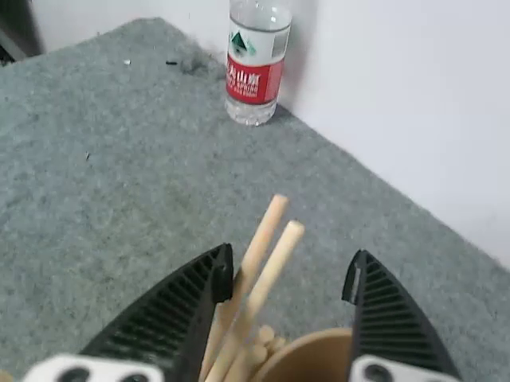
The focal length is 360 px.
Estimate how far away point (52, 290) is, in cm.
32.5
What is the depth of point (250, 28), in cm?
38.1
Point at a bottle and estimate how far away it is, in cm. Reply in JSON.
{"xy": [259, 21], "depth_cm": 37.8}
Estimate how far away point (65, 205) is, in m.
0.385
